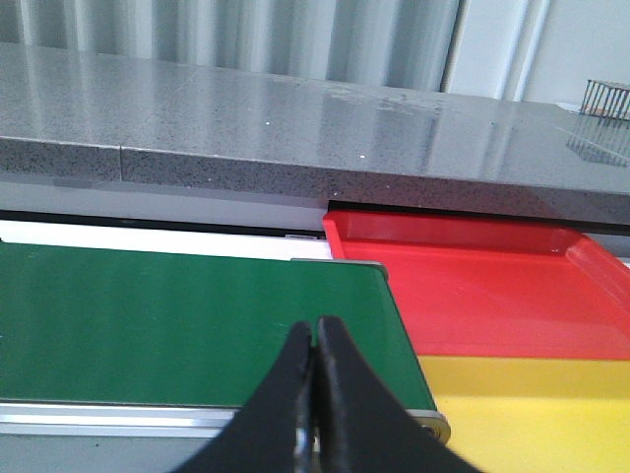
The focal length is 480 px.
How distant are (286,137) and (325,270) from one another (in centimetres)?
28.1

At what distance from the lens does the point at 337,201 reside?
1.835ft

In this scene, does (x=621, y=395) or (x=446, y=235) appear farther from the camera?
(x=446, y=235)

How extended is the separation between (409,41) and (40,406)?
40.76 inches

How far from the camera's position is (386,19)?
105.4cm

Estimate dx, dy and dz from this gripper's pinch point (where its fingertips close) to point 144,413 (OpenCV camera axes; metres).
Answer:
(-0.086, 0.061, 0.125)

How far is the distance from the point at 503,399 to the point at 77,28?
111.4cm

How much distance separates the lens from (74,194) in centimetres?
53.1

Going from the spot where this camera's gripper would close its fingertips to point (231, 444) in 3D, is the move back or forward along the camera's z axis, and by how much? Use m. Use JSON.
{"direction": "back", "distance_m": 0.050}

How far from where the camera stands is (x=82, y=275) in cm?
33.3

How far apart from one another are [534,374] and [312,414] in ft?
1.126

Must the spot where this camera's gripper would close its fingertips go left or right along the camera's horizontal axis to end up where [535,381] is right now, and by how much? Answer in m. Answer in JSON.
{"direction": "right", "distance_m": 0.167}

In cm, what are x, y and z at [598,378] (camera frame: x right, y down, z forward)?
(22.3, 12.0, 38.0)

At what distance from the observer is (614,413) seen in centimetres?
36.7

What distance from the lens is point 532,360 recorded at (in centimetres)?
36.8

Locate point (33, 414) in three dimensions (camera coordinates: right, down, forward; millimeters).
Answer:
(-134, 91, 236)

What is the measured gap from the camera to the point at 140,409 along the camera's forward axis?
24.1 cm

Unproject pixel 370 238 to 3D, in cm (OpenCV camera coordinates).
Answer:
(6.9, 1.7, 57.3)

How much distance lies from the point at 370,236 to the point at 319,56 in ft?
2.109

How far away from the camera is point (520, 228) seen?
22.84 inches

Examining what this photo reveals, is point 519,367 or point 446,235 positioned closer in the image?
point 519,367

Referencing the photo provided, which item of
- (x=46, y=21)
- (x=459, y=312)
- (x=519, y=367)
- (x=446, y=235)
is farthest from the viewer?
(x=46, y=21)

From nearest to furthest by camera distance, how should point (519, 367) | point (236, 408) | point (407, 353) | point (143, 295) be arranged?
1. point (236, 408)
2. point (407, 353)
3. point (143, 295)
4. point (519, 367)

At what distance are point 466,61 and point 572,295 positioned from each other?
2.350 ft

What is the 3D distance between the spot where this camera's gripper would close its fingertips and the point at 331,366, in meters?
0.028

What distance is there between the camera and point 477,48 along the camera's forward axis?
3.525ft
